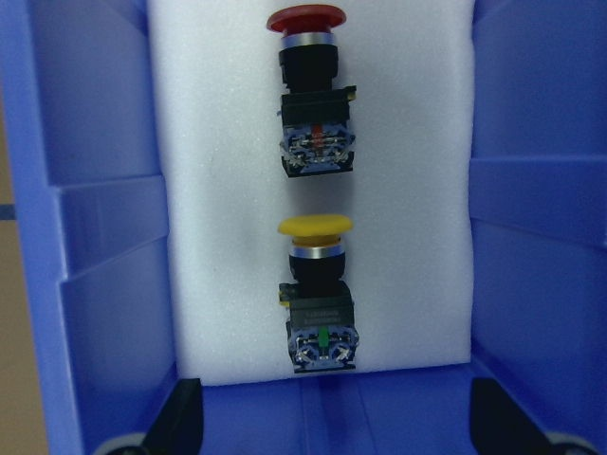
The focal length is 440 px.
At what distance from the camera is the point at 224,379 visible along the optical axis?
0.25m

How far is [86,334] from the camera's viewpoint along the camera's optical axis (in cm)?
16.2

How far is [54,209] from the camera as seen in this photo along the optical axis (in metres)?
0.15

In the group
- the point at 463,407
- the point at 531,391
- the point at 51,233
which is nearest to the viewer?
the point at 51,233

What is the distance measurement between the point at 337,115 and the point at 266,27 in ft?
0.21

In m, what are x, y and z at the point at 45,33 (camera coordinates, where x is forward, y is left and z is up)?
(0.146, 0.087, 0.064)

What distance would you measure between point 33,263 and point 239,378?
0.14 m

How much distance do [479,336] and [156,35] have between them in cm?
23.8

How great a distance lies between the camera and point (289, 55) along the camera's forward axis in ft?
0.66

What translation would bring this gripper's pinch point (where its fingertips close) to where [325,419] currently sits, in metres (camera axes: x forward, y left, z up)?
(0.061, 0.003, -0.039)

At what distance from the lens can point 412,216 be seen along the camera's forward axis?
0.796 ft

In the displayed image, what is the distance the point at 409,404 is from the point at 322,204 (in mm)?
115

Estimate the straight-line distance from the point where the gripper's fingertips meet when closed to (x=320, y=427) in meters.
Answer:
0.07

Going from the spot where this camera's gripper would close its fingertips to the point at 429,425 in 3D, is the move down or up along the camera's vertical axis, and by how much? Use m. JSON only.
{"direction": "down", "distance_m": 0.039}

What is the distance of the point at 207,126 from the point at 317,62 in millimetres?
68

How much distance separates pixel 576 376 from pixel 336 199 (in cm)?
13.5

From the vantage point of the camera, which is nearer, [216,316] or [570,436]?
[570,436]

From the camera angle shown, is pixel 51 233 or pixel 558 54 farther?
pixel 558 54

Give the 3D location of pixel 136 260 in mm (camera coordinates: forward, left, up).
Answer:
(202, 79, -15)

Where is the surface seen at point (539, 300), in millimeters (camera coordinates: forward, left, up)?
(195, -103, -33)

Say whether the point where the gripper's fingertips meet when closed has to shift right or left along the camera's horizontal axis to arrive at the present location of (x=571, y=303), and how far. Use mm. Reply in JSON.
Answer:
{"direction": "right", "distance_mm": 93}

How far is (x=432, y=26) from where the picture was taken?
0.746 feet

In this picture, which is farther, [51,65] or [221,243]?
[221,243]

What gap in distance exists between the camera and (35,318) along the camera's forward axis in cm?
15.1

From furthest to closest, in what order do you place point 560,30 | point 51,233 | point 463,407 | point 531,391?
point 463,407 > point 531,391 > point 560,30 > point 51,233

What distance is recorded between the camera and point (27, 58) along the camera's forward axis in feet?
0.45

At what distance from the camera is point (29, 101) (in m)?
0.14
